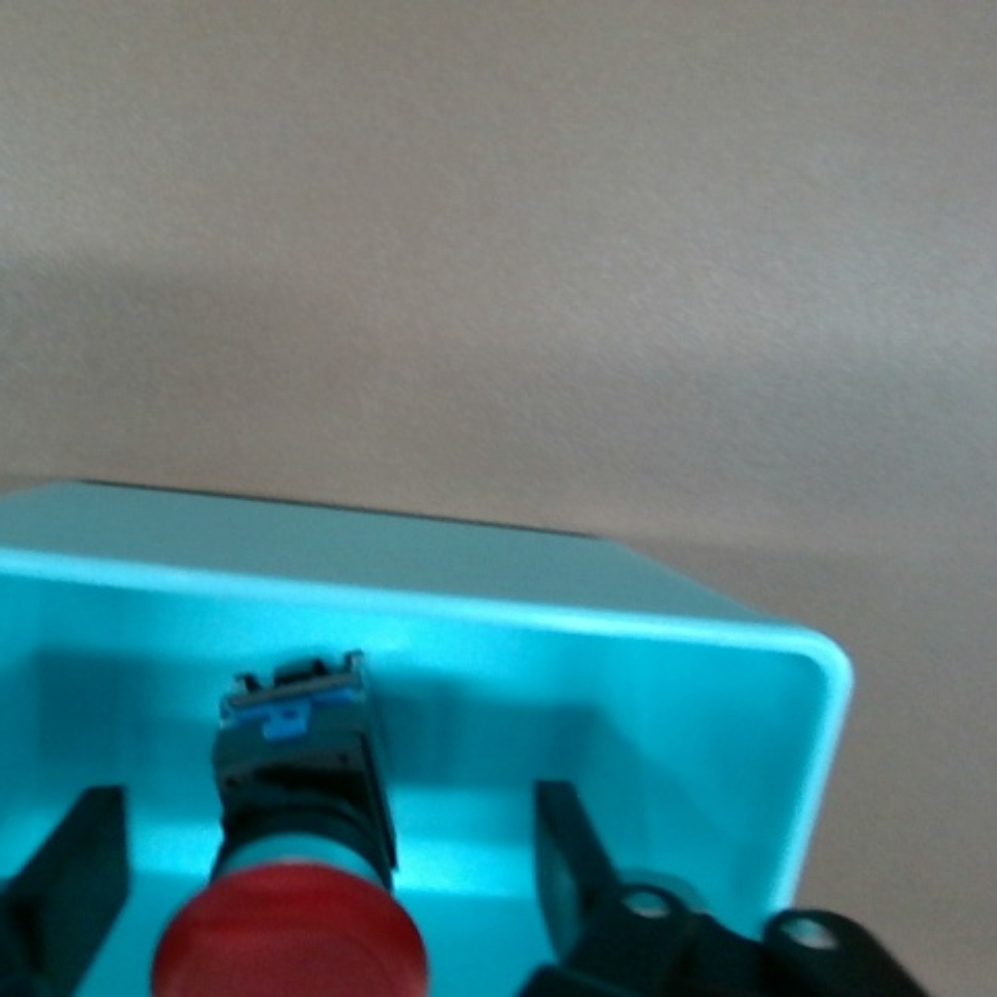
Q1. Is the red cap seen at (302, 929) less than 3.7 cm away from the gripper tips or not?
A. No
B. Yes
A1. A

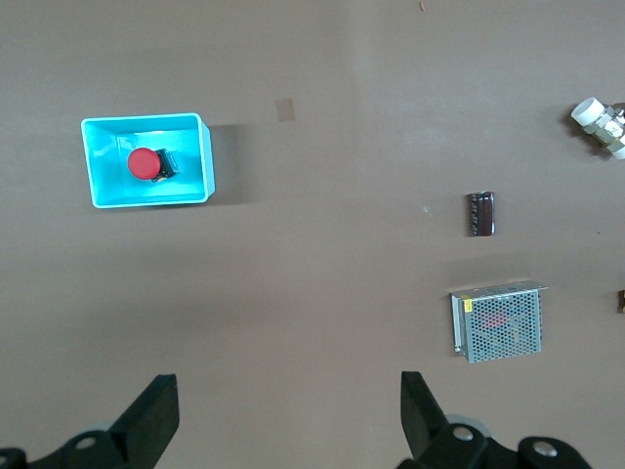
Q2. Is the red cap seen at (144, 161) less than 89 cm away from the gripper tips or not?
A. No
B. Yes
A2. B

